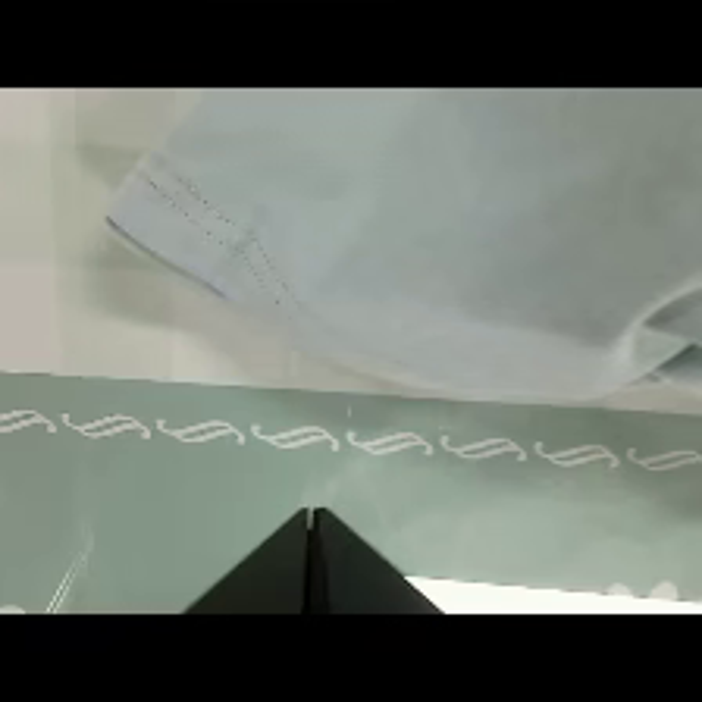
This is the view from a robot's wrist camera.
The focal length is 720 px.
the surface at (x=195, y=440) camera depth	0.273 m
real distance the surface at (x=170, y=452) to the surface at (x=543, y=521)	0.149 m
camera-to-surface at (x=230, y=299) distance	0.254 m
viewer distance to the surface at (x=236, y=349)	0.261 m
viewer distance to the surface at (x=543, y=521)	0.284 m
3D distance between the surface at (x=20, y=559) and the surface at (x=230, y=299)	0.141 m
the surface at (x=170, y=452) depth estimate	0.276 m
